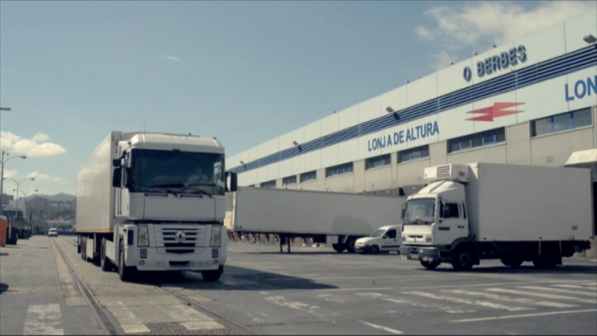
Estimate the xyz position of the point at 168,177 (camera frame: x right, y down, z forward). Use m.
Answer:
(-3.44, 0.26, 16.42)

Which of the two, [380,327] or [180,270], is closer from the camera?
[380,327]

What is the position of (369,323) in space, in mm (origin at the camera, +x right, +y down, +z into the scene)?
(1157, 2545, 10188)

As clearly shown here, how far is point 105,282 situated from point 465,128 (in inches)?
1204

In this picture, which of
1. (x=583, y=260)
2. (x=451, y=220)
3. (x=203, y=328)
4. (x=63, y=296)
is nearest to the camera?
(x=203, y=328)

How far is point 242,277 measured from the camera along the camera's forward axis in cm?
1912

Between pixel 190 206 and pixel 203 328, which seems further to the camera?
pixel 190 206

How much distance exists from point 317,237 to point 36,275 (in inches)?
914

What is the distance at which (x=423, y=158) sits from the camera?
1827 inches

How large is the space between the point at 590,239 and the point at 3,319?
2281 cm

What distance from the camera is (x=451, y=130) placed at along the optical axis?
43281 mm

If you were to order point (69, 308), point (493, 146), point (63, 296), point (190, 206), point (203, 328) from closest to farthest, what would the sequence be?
point (203, 328), point (69, 308), point (63, 296), point (190, 206), point (493, 146)

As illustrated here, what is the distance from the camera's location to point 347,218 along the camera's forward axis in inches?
1623

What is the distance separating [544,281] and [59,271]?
1611 centimetres

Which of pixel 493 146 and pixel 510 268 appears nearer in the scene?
pixel 510 268

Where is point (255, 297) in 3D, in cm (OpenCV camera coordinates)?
(-94, 284, 1362)

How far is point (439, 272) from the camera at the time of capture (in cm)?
2273

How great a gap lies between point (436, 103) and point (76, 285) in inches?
1341

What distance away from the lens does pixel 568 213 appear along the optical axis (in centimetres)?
2522

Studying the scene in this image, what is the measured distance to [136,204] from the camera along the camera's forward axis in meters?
15.9

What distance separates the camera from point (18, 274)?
2009cm

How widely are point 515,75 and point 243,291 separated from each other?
28.3m

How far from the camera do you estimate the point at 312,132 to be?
6512 centimetres
